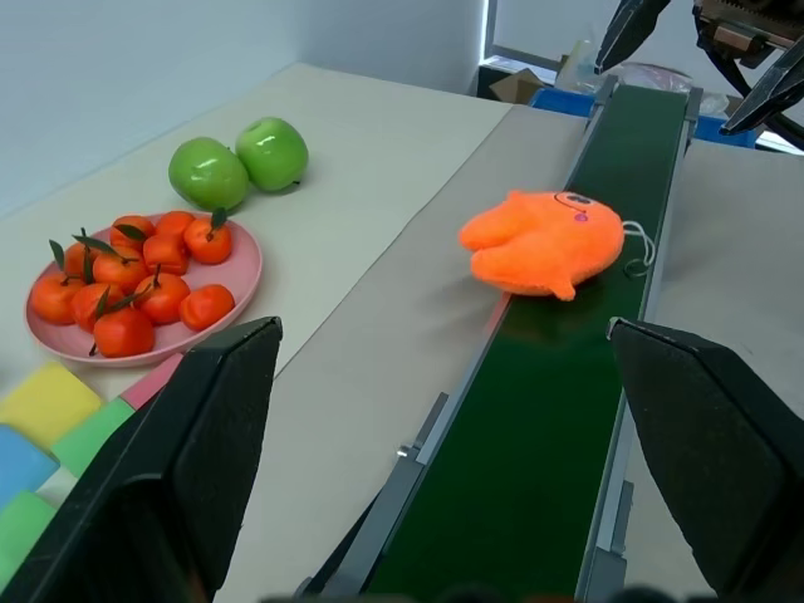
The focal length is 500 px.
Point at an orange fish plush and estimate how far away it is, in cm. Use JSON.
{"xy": [540, 244], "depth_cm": 30.8}
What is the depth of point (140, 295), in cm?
36.6
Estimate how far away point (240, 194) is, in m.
0.493
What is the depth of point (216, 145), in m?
0.481
